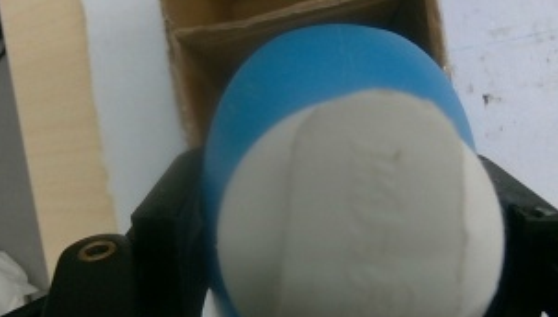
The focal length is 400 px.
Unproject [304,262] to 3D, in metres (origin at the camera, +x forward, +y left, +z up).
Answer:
(0.064, -0.004, -0.017)

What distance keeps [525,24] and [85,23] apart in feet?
1.149

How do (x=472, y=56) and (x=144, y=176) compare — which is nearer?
(x=472, y=56)

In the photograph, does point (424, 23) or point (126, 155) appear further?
point (126, 155)

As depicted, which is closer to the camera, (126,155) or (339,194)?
(339,194)

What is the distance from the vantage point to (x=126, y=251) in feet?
0.240

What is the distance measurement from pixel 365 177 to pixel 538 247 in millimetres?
40

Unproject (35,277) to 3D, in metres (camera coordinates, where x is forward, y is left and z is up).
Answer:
(1.066, 0.642, -0.315)

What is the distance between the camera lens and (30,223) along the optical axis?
1.062 m

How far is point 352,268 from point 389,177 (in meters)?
0.016

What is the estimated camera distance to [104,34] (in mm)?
332

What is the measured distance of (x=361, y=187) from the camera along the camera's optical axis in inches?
2.52

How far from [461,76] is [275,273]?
0.912 feet

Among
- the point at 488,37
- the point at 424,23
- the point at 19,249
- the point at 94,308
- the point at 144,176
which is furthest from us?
the point at 19,249

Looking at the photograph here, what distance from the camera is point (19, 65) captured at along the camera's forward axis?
358 millimetres

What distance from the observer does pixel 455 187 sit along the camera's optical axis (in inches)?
2.54

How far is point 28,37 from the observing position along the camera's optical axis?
0.355m

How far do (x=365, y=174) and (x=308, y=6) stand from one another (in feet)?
0.319

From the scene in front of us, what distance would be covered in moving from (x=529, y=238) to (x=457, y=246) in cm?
2.1

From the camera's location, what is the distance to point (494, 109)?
0.955ft

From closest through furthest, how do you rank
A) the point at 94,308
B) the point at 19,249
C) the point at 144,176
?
the point at 94,308 → the point at 144,176 → the point at 19,249

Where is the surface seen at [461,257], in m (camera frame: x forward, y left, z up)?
(0.063, -0.029, -0.016)

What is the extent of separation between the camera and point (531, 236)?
74mm
